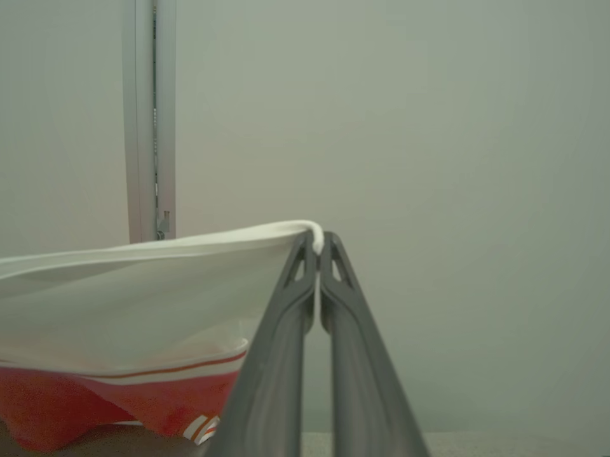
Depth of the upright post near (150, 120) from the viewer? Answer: 47.4 centimetres
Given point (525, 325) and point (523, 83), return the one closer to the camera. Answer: point (523, 83)
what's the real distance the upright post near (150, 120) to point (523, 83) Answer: 57.0 centimetres
